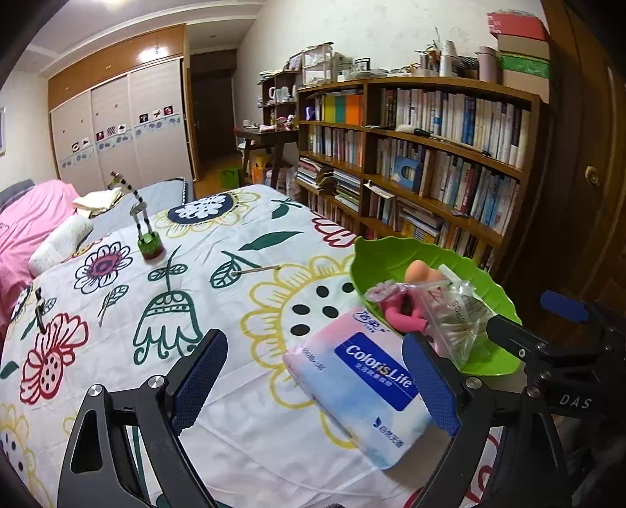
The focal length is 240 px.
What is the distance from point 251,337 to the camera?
0.244 meters

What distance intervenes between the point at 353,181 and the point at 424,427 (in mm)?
1288

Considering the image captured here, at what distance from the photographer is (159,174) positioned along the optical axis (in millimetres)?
2784

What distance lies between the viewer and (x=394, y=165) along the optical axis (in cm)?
103.9

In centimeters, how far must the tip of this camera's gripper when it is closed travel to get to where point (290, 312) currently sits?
14.7

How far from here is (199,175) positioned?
10.594ft

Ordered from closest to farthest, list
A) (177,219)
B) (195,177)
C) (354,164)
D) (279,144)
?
(177,219) → (354,164) → (279,144) → (195,177)

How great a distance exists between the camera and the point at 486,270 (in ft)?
2.486

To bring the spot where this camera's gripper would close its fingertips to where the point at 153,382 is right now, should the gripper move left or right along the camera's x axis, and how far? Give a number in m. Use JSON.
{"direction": "left", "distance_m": 0.056}

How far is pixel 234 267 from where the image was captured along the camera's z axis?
1.091 feet

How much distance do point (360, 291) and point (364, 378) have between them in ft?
0.349

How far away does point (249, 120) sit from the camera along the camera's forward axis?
10.838 ft

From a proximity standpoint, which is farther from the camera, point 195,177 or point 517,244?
point 195,177

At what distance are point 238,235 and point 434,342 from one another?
0.341 meters

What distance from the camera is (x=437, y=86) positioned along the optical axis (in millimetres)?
621

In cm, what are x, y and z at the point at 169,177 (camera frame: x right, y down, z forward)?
(-209.8, -128.7, 289.5)

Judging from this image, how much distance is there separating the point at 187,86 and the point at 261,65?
3.674ft

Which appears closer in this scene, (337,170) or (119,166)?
(337,170)

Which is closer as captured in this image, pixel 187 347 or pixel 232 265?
pixel 187 347

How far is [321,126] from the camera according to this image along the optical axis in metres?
1.483

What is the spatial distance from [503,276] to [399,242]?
0.862m

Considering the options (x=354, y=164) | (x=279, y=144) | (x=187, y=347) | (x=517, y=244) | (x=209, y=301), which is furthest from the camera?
(x=279, y=144)

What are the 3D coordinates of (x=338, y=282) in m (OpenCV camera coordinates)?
(0.032, 0.023, 0.313)

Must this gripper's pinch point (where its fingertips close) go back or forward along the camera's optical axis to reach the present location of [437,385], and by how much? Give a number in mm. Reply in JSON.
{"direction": "back", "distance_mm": 58}

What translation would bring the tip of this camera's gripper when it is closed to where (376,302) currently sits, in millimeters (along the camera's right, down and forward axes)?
(60, 1, 93)

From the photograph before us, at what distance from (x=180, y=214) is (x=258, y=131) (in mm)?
1552

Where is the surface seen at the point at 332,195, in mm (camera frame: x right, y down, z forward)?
(122, -456, 1536)
